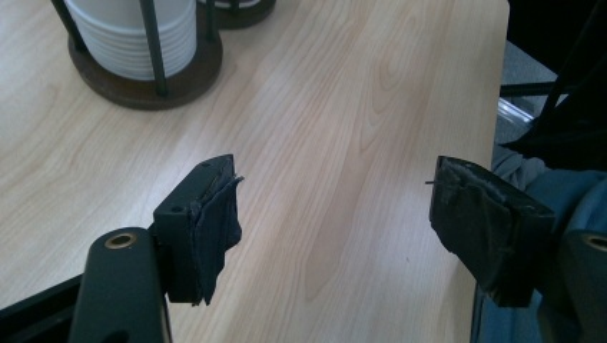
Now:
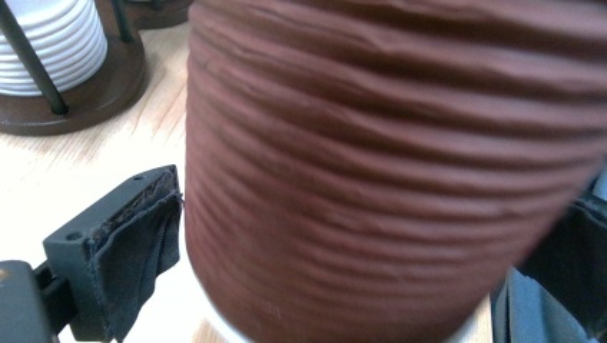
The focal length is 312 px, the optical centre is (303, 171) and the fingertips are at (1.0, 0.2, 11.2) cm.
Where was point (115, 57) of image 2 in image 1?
[201, 54]
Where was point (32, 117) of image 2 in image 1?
[142, 97]
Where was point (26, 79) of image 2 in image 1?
[147, 68]
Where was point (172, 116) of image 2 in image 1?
[238, 105]
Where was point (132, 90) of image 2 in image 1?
[210, 81]
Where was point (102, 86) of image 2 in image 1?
[189, 76]
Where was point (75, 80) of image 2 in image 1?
[174, 71]
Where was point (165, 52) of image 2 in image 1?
[237, 49]
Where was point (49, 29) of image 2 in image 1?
[171, 33]
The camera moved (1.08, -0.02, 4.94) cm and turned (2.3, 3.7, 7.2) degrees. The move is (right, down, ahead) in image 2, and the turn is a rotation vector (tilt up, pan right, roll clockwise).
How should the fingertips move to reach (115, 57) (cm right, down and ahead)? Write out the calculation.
In image 1: (201, 54)
Lens distortion: small
Without the rotation = (201, 54) rotated by (-2.3, -3.7, -7.2) degrees = (166, 80)
Disparity in x = 166 - 115 = 51 px
Pixels from centre = 166 - 303 = -137 px
Depth = (focal length · move right - pixels from centre · move ahead) / disparity = (312 · 1.08 - (-137) · 4.94) / 51 = (336.96 - (-676.78)) / 51 = 1013.74 / 51 = 19.9 cm
Right of the camera ≈ -12.2 cm
Down from the camera ≈ -7.3 cm
Offset = (right, down, depth) - fingertips = (-12.2, -7.3, 19.9) - (1.0, 0.2, 11.2) = (-13.2, -7.5, 8.7) cm
Would closing now pinch that exact spot? no
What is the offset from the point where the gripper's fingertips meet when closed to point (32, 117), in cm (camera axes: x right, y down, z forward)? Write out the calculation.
In image 1: (142, 97)
Lens distortion: small
Without the rotation = (142, 97) rotated by (-2.3, -3.7, -7.2) degrees = (109, 130)
Disparity in x = 109 - 32 = 77 px
Pixels from centre = 109 - 303 = -194 px
Depth = (focal length · move right - pixels from centre · move ahead) / disparity = (312 · 1.08 - (-194) · 4.94) / 77 = (336.96 - (-958.36)) / 77 = 1295.32 / 77 = 16.8 cm
Right of the camera ≈ -14.8 cm
Down from the camera ≈ -3.0 cm
Offset = (right, down, depth) - fingertips = (-14.8, -3.0, 16.8) - (1.0, 0.2, 11.2) = (-15.8, -3.2, 5.6) cm
Would closing now pinch that exact spot? no
